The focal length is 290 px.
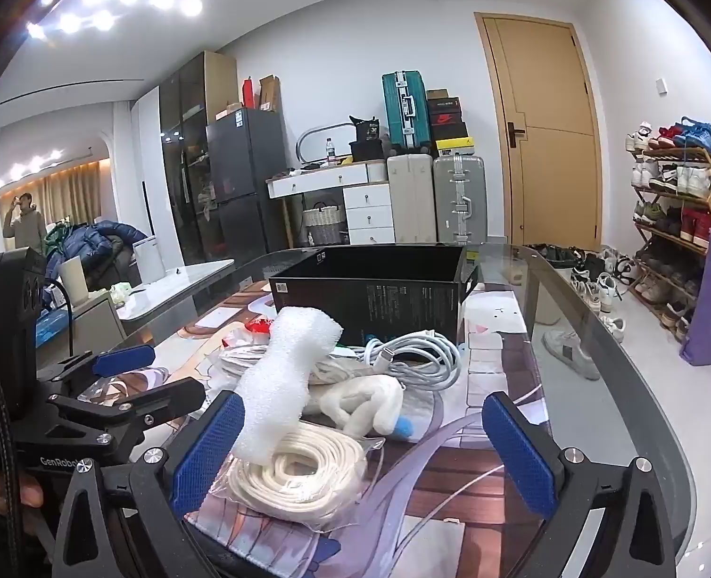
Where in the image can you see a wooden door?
[543,129]

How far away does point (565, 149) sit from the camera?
171.7cm

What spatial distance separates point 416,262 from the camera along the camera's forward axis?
313 millimetres

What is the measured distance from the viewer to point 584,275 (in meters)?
1.280

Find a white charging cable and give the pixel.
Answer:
(416,355)

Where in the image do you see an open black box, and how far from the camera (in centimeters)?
(374, 289), 23.1 centimeters

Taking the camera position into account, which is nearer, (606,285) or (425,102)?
(606,285)

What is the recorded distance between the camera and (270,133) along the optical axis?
7.408ft

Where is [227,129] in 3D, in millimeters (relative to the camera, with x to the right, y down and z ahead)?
(-1104, -1396, 2046)

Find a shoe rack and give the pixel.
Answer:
[675,214]

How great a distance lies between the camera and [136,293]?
105.9cm

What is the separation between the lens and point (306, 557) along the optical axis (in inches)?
3.65

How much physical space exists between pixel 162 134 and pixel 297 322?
11.464ft

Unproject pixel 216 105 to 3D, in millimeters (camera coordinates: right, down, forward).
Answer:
(-1318, -1764, 2108)

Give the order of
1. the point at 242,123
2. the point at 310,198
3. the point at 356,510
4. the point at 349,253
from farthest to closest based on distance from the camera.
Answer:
the point at 310,198
the point at 242,123
the point at 349,253
the point at 356,510

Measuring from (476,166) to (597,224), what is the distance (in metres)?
1.353

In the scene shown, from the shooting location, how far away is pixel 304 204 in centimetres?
257.8

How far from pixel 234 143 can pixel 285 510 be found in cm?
260.0

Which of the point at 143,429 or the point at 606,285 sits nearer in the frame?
the point at 143,429

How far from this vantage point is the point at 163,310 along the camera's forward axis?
0.837 metres

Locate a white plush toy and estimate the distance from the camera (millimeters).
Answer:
(369, 405), 156 millimeters

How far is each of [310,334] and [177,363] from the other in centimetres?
23.2
